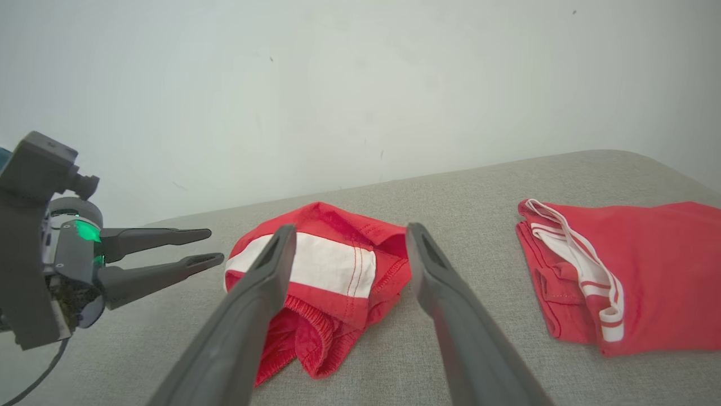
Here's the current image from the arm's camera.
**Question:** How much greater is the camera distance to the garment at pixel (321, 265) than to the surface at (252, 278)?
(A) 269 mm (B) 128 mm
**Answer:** B

